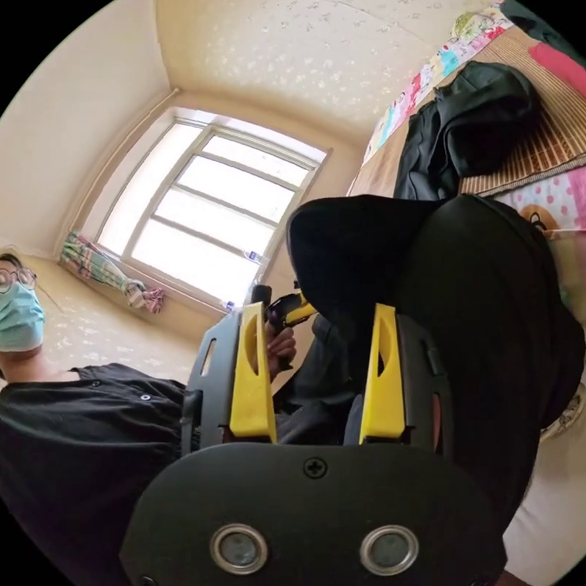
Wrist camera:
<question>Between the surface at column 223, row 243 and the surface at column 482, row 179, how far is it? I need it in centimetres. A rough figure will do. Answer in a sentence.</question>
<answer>The surface at column 482, row 179 and the surface at column 223, row 243 sit about 203 centimetres from each other.</answer>
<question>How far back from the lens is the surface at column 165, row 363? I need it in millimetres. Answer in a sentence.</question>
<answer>From where the picture was taken, the surface at column 165, row 363 is about 1107 millimetres away.</answer>
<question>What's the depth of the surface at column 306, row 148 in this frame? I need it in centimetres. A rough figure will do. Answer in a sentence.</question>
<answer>The distance between the lens and the surface at column 306, row 148 is 194 centimetres.</answer>
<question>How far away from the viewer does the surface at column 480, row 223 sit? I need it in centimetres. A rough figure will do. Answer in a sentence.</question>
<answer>The surface at column 480, row 223 appears at a camera distance of 15 centimetres.</answer>
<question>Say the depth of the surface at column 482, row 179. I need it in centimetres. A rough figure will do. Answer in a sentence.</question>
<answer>From the viewpoint of this photo, the surface at column 482, row 179 is 20 centimetres away.</answer>
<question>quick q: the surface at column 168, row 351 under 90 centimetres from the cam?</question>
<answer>no</answer>
